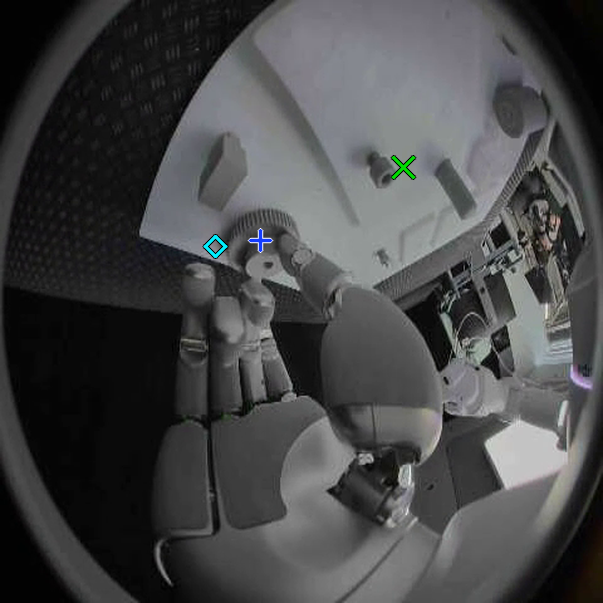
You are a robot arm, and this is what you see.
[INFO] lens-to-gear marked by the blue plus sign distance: 12.2 centimetres
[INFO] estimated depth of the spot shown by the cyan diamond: 12.6 centimetres
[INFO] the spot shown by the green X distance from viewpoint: 8.9 centimetres
